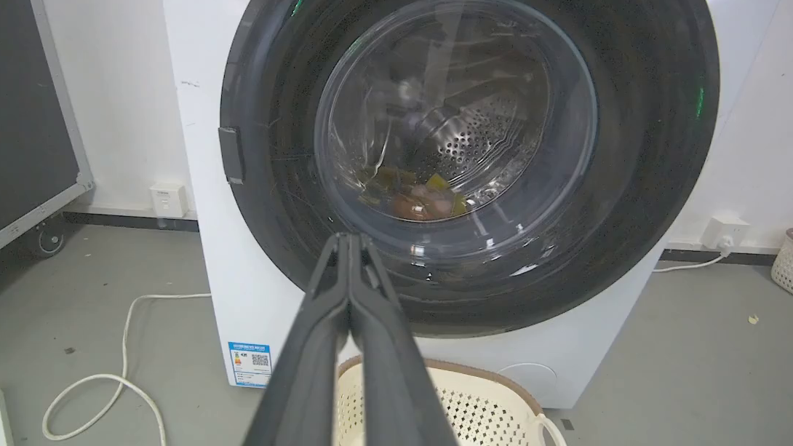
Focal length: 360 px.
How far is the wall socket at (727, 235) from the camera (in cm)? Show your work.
Real span: about 11.2 cm
Edge pixels: (706, 226), (741, 241)
Apparent span = sqrt((741 - 706)^2 + (241 - 226)^2) = 38 px
Distance from the camera = focal length * real span / apparent span = 360 * 11.2 / 38 = 106.1 cm
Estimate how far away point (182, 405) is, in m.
0.63
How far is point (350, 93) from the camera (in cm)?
39.8
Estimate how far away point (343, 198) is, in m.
0.46
